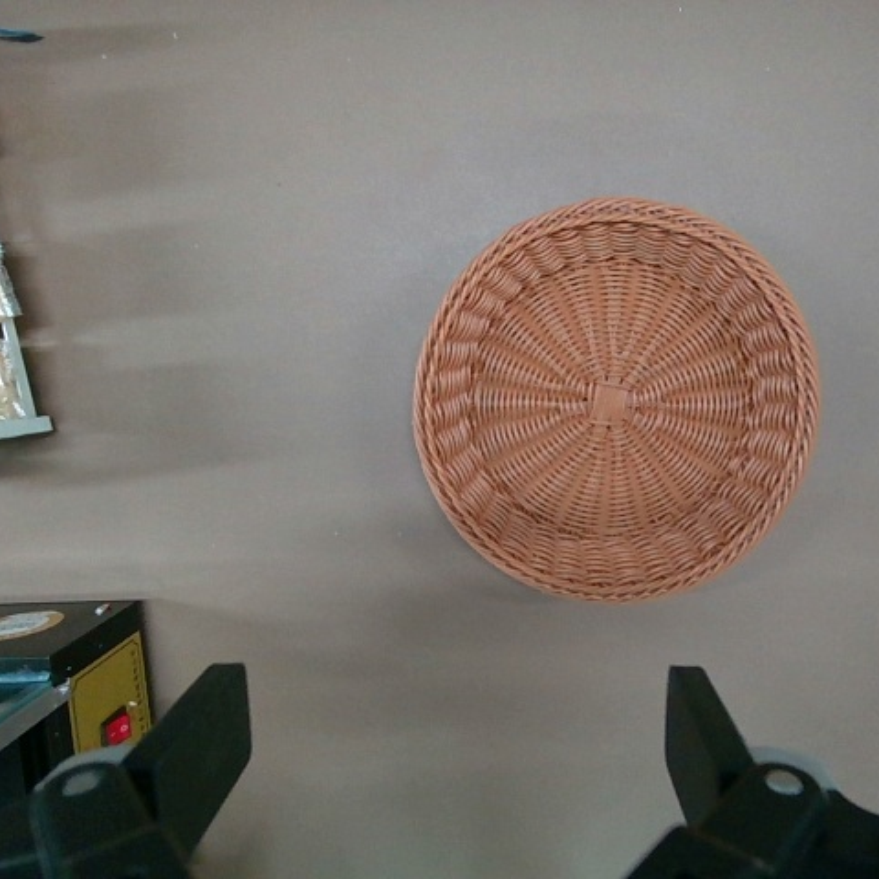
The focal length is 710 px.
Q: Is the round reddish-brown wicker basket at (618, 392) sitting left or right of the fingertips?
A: right
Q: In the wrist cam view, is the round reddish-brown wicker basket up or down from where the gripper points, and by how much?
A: 3.0 cm up in the tool frame.
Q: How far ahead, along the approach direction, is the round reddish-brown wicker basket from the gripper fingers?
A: 40.5 cm from the fingertips.
